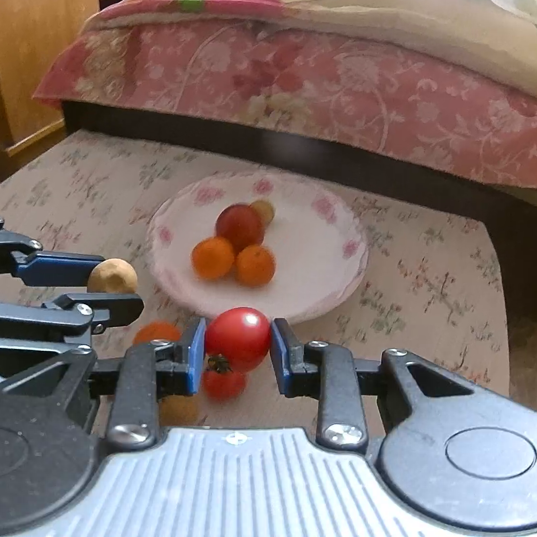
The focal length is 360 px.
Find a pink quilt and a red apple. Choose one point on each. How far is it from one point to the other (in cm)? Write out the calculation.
Pink quilt: at (330, 69), depth ≈ 34.0 cm
Red apple: at (240, 225), depth ≈ 29.5 cm
Gap in the image plane ≈ 19.2 cm
Depth gap = 34.0 - 29.5 = 4.5 cm
Distance = √(gap in the image plane² + depth gap²) = √(19.2² + 4.5²) = 19.7 cm
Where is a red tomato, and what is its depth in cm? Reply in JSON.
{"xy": [238, 338], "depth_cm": 13.2}
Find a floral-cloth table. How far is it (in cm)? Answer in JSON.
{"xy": [437, 274], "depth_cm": 29.9}
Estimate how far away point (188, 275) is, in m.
0.291
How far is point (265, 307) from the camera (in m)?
0.270
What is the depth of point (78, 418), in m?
0.068
